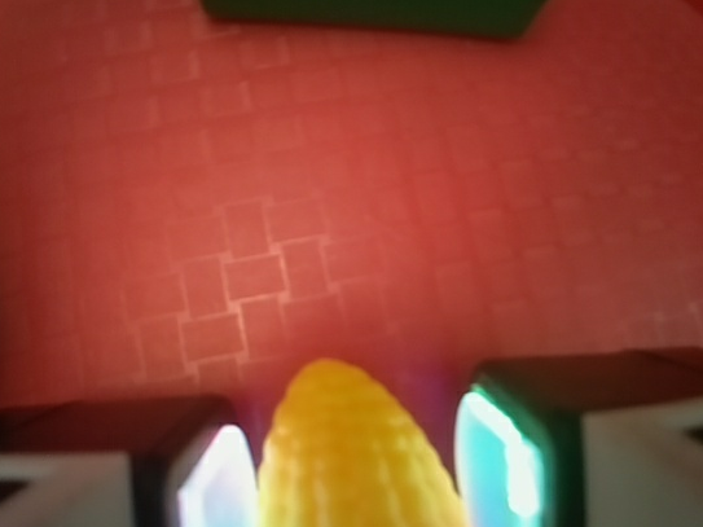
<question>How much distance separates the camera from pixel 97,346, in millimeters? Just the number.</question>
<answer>68</answer>
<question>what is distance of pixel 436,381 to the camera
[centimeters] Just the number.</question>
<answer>7.2</answer>
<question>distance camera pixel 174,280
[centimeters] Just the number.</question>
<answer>7.1</answer>
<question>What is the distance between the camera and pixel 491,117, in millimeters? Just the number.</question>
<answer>82</answer>
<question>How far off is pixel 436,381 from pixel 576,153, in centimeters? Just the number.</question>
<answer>5.2</answer>
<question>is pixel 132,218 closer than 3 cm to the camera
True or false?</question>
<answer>False.</answer>
